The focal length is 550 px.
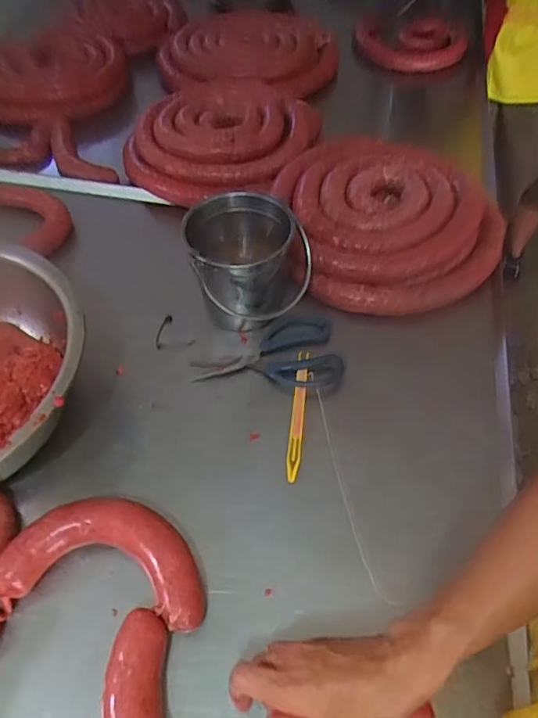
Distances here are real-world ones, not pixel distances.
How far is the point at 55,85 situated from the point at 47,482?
0.725 metres

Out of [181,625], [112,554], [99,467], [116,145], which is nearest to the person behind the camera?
[181,625]

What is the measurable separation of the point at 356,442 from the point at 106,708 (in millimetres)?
358

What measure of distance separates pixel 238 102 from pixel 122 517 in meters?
0.659

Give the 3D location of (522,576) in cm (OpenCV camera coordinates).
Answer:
(18.0, 15.4, 38.8)

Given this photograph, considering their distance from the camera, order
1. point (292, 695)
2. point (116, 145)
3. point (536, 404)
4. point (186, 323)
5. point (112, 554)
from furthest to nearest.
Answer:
point (536, 404) → point (116, 145) → point (186, 323) → point (112, 554) → point (292, 695)

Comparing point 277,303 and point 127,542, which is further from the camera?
point 277,303

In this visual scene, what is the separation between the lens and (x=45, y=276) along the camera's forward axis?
63.6 cm

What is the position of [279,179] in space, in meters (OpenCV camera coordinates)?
(0.016, -0.273, 0.836)

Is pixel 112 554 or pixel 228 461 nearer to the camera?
pixel 112 554

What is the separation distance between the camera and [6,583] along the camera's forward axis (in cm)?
51.5

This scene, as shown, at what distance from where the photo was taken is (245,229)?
0.729 m

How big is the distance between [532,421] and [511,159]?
2.604 feet

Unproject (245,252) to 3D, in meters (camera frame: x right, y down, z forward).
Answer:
(-0.030, -0.137, 0.704)

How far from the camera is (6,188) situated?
81.6 centimetres

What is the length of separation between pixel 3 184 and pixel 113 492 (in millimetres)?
517

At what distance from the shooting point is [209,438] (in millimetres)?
637

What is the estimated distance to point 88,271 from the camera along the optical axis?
81.8cm

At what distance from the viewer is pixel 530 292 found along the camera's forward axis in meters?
1.796

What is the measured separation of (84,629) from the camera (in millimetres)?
520

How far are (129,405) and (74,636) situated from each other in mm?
251

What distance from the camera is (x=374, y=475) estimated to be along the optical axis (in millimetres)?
618

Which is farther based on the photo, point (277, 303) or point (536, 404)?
point (536, 404)
